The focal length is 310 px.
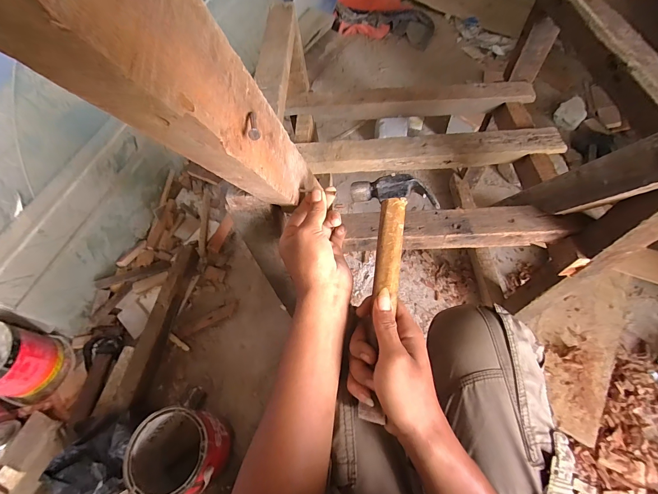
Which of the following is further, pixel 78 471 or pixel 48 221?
pixel 48 221

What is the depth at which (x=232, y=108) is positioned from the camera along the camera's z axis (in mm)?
186

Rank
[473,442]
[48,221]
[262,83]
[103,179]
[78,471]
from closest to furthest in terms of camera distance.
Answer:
[473,442] → [262,83] → [78,471] → [48,221] → [103,179]

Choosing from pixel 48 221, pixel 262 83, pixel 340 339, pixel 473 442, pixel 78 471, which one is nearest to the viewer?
pixel 340 339

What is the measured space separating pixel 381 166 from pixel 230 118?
1.632ft

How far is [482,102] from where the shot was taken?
0.68 meters

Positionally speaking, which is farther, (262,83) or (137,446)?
(137,446)

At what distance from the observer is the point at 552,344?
2.439 feet

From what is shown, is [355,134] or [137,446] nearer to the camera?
[137,446]

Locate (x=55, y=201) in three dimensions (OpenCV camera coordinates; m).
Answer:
(-0.745, -0.125, 0.852)

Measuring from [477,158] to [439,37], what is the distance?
120.9cm

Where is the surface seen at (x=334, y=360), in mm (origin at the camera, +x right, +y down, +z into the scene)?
(5, 111, 305)

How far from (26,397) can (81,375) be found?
12.6 centimetres

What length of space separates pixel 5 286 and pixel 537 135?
123.6 centimetres

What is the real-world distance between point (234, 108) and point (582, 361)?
0.90m

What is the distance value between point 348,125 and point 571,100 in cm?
79.2

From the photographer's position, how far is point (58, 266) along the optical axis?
0.83 metres

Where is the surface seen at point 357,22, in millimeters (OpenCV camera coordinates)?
(138, -1093, 1526)

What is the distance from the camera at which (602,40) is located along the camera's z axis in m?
0.46

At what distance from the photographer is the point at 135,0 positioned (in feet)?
0.36

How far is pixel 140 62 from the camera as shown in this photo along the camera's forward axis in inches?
4.44

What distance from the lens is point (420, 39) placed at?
148.2cm

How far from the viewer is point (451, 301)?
2.762 ft
